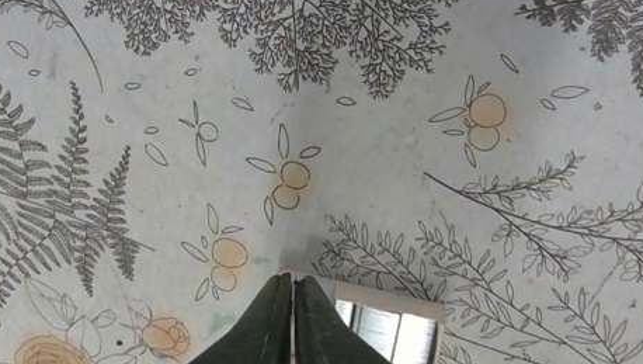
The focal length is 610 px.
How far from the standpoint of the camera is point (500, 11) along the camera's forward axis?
170mm

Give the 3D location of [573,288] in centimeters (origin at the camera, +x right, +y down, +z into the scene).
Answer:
(7.6, 3.2, 18.4)

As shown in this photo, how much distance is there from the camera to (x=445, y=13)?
173mm

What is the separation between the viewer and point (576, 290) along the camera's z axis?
184mm

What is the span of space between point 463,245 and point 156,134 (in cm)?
10.5

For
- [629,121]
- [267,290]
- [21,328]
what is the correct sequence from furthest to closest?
[21,328] > [629,121] > [267,290]

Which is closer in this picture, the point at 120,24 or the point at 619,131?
the point at 619,131

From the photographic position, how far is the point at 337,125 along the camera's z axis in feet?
0.61

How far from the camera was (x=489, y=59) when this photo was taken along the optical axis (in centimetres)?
17.4

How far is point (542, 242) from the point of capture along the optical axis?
7.19 inches

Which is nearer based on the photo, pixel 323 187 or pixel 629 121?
pixel 629 121

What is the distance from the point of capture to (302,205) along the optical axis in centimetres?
19.6

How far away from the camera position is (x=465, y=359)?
197 mm

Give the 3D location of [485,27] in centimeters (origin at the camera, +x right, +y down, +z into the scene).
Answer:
(4.5, -4.2, 17.2)

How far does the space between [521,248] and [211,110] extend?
10.5 cm

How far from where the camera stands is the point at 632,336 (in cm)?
18.4

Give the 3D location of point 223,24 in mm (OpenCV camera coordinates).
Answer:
(-30, -48, 187)

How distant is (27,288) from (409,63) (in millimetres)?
166

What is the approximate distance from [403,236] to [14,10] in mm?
149

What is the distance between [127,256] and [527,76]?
0.14 metres

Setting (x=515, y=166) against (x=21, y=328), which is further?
(x=21, y=328)

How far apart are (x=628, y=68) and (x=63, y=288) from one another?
20.2 centimetres

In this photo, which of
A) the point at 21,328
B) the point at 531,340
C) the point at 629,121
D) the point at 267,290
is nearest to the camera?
the point at 267,290
